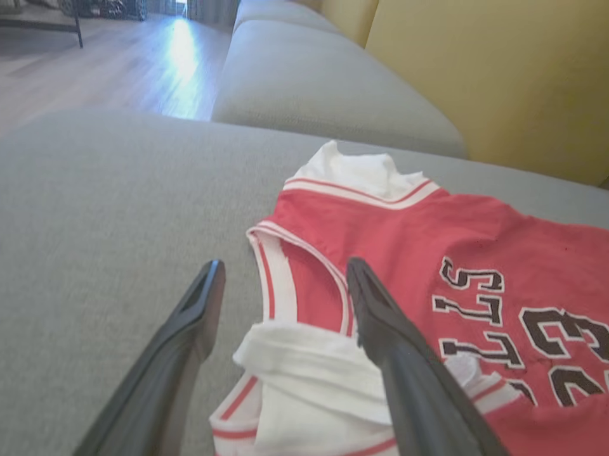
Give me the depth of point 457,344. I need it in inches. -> 8.2 in.
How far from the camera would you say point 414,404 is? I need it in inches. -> 2.4 in.
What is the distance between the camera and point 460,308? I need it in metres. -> 0.237 m.
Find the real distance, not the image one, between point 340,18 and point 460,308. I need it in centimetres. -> 214.9 cm.
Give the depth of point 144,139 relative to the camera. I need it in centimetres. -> 34.7 cm.
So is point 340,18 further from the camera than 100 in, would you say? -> No.
